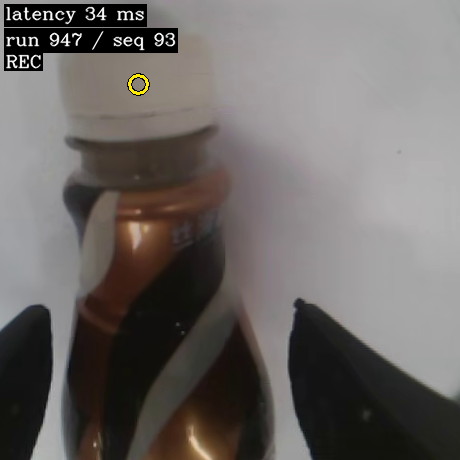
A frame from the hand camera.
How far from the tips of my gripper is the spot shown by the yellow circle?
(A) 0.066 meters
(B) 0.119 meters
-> (A) 0.066 meters
